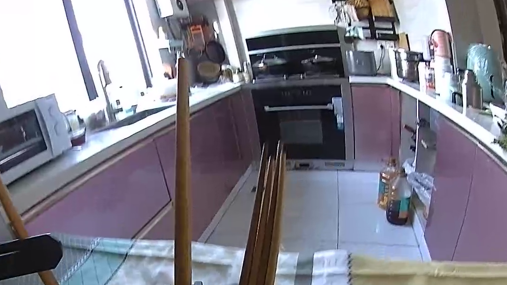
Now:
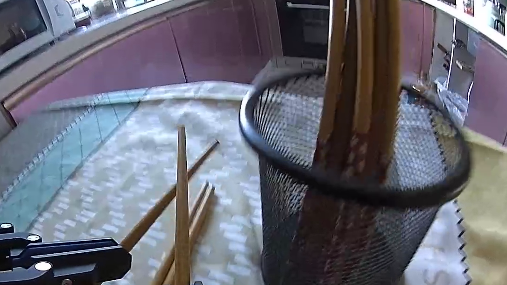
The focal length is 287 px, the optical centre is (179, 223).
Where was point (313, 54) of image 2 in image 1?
[290, 155]
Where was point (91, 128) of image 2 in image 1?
[90, 273]
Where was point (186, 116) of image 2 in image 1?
[161, 274]
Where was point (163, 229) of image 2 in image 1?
out of view
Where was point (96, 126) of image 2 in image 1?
[94, 273]
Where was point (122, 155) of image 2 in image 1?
out of view
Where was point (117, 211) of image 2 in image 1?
out of view
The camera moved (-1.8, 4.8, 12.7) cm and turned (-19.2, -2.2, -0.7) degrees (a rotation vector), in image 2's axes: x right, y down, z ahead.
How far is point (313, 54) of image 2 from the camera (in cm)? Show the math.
In image 1: (290, 155)
Lens distortion: too large to triangulate
Depth by eye ≈ 183.2 cm
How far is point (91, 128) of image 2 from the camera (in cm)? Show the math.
In image 1: (90, 273)
Lens distortion: too large to triangulate
Depth by eye ≈ 34.3 cm
